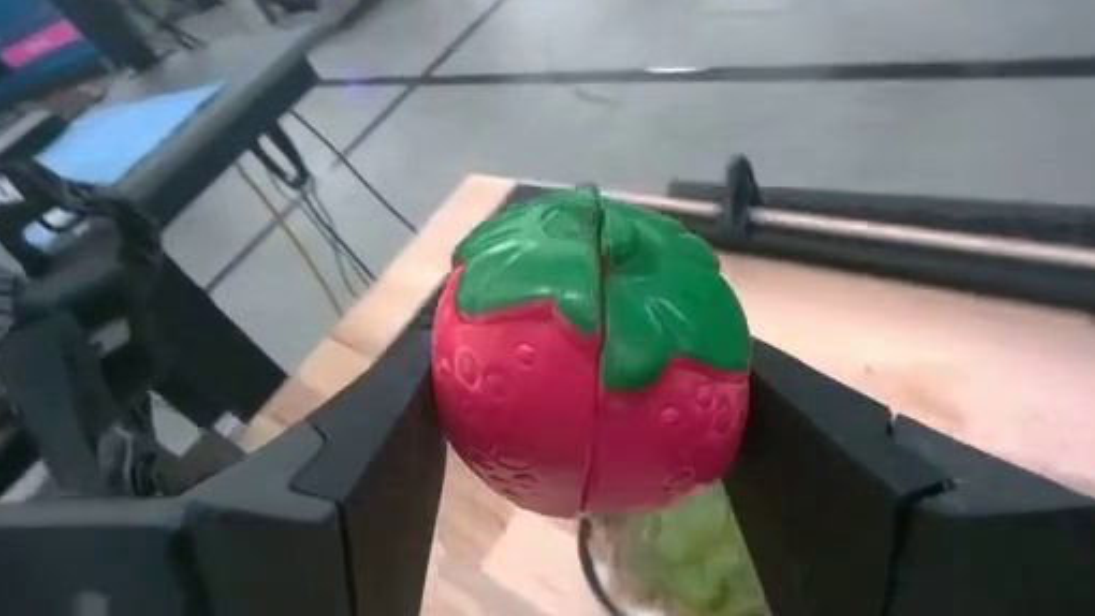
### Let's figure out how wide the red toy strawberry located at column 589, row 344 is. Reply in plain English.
The red toy strawberry located at column 589, row 344 is approximately 3.8 cm in width.

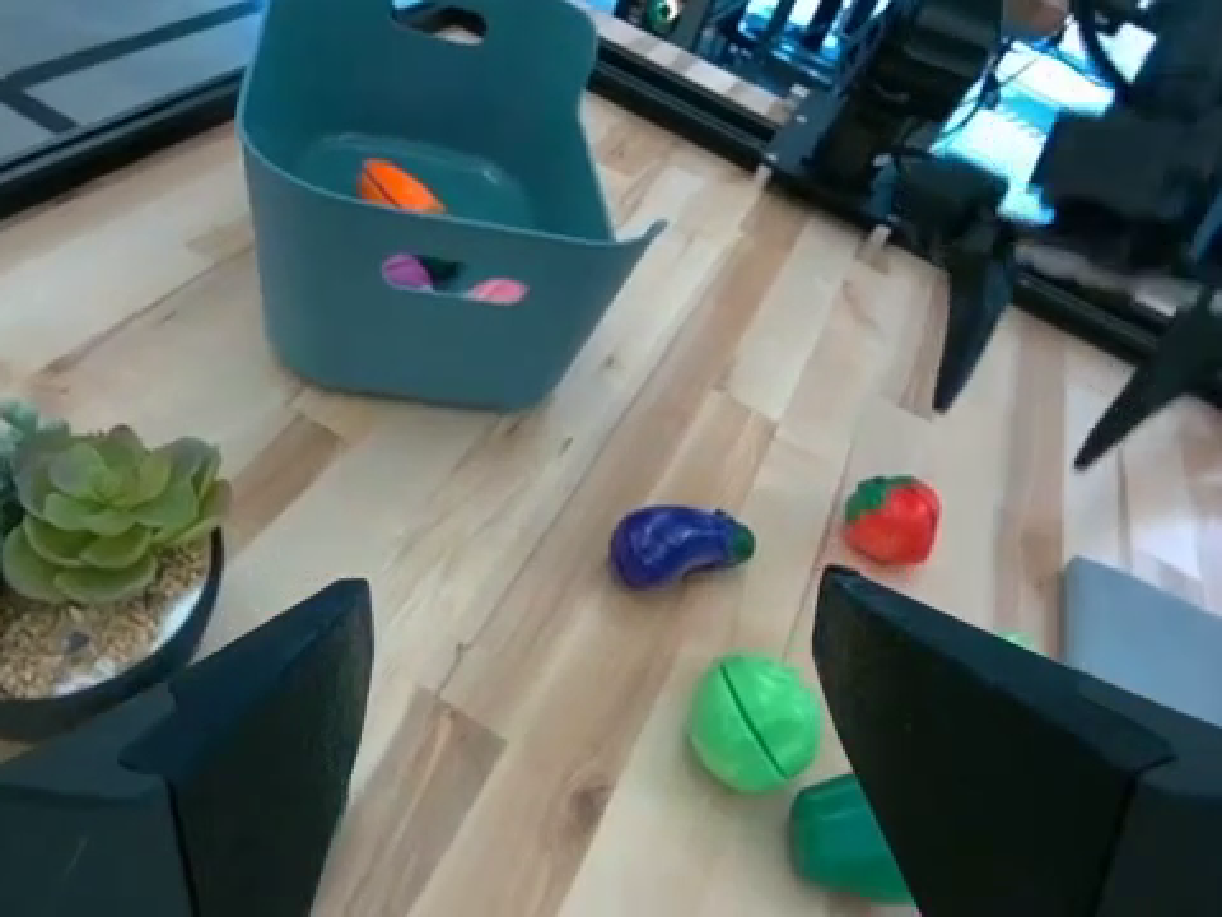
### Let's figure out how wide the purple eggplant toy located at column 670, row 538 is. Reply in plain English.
The purple eggplant toy located at column 670, row 538 is approximately 3.1 cm in width.

